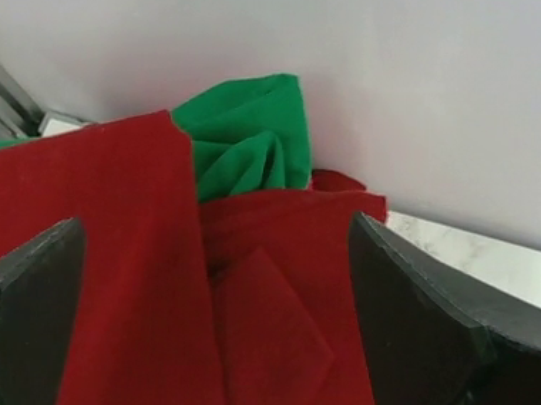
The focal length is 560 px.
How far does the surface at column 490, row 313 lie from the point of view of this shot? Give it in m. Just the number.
0.088

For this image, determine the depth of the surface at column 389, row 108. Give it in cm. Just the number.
30.1

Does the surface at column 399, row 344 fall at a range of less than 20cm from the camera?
Yes

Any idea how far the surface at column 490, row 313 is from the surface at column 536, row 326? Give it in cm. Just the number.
0.7

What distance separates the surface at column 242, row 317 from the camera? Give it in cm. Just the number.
19.7

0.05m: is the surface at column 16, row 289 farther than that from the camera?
Yes

